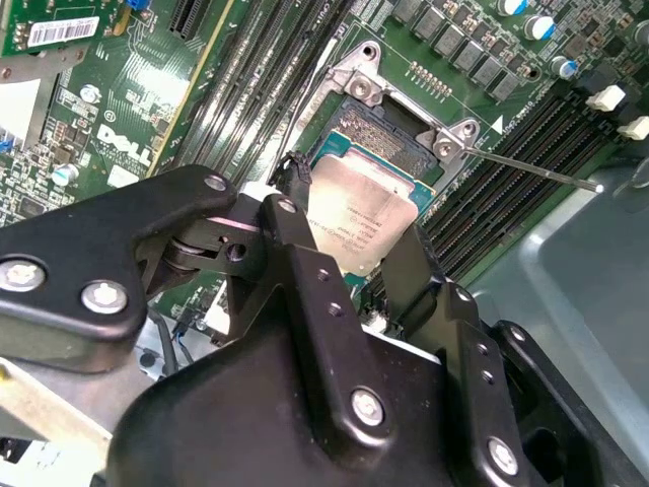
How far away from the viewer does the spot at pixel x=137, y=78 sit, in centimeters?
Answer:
Somewhere near 17 cm.
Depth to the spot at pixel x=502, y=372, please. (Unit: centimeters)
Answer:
9 cm.
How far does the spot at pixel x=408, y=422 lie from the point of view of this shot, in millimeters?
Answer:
73 mm or so.
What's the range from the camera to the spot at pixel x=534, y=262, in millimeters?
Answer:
198 mm from the camera.
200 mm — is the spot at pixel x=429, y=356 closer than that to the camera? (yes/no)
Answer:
yes
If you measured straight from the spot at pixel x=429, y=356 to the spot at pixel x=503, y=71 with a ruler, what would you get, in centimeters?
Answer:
~13 cm
